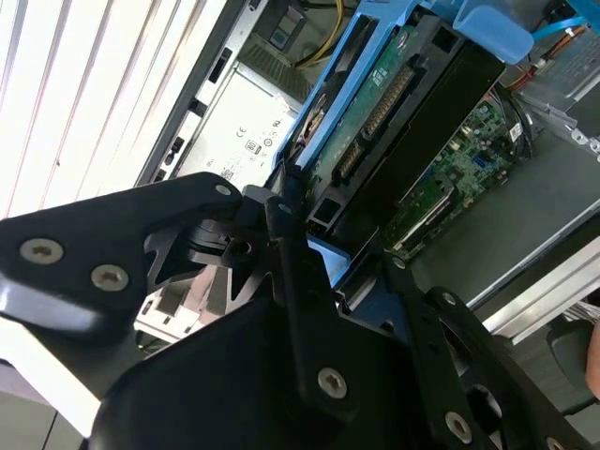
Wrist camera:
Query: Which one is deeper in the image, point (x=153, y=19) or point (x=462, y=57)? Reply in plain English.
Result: As for point (x=462, y=57) and point (x=153, y=19), the farther away is point (x=153, y=19).
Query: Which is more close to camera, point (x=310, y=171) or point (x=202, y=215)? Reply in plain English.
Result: Weighing point (x=310, y=171) against point (x=202, y=215) for camera distance, the nearer is point (x=202, y=215).
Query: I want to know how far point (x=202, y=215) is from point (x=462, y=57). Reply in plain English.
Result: The distance separating point (x=202, y=215) and point (x=462, y=57) is roughly 8.4 centimetres.
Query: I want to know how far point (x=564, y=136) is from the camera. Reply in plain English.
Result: Relative to the camera, point (x=564, y=136) sits at a depth of 37.5 centimetres.
